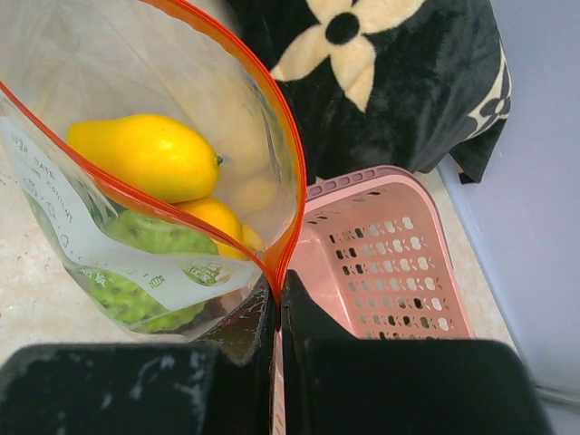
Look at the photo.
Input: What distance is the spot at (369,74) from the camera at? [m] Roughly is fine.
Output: 0.35 m
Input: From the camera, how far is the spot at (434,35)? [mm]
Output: 359 mm
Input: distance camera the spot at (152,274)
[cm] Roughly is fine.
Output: 12 cm
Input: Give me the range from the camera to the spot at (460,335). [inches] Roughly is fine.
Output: 14 in
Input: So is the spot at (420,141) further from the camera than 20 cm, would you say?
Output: Yes
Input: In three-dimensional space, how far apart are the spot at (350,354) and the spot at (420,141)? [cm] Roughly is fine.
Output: 38 cm
